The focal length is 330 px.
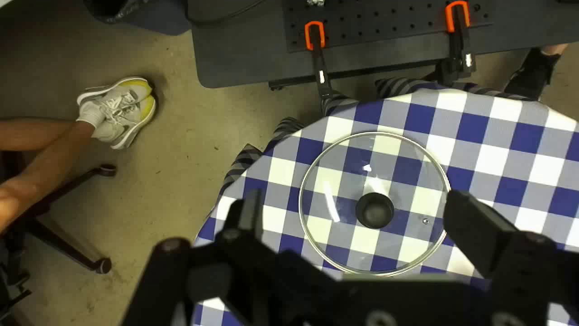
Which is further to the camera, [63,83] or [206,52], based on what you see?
[63,83]

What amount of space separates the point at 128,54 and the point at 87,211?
0.77m

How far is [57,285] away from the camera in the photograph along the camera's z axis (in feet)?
5.53

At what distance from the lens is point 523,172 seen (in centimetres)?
52.2

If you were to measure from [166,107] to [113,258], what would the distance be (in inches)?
31.14

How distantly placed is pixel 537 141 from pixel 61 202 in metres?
1.87

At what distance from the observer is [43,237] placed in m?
1.50

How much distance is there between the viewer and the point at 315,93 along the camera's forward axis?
1370 mm

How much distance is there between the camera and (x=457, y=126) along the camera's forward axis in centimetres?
52.6

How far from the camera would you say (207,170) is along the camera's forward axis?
4.867 ft

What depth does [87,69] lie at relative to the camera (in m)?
1.51

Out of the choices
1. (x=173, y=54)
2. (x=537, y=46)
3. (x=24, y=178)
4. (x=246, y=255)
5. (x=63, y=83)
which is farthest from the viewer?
(x=63, y=83)

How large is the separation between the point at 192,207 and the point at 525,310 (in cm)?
153.4

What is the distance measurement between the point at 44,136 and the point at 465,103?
1336 mm

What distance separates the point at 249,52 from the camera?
56.1 centimetres

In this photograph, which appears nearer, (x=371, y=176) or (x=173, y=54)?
(x=371, y=176)

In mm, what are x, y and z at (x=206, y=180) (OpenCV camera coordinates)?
(-375, 78, 1492)

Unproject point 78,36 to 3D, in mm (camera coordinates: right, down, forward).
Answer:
(-948, -568, 1490)

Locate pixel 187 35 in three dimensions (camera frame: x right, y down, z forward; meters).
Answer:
(-0.429, -0.541, 1.400)

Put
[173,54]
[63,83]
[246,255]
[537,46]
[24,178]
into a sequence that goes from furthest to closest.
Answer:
1. [63,83]
2. [173,54]
3. [24,178]
4. [537,46]
5. [246,255]

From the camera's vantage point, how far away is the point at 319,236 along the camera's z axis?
58.9 centimetres

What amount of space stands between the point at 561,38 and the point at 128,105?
138.5 centimetres

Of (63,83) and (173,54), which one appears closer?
(173,54)
